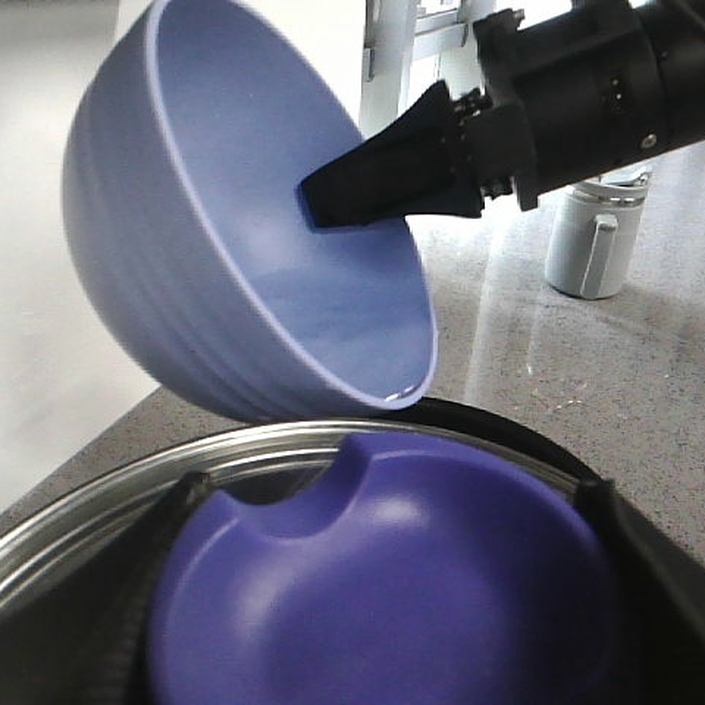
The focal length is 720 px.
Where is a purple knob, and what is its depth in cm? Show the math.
Location: (385, 589)
Opposite edges: (162, 569), (610, 569)
Apparent size = 610 - 162 = 448 px
Physical size ~ 5.4 cm
Distance = focal length * physical size / apparent size = 720 * 5.4 / 448 = 8.7 cm
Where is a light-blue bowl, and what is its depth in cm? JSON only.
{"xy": [223, 250], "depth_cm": 18.0}
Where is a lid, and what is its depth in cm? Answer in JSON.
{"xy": [77, 514], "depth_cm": 18.4}
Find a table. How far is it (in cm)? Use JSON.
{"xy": [692, 426], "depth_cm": 58.4}
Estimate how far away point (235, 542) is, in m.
0.087
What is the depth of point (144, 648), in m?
0.076
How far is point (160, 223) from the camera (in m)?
0.182
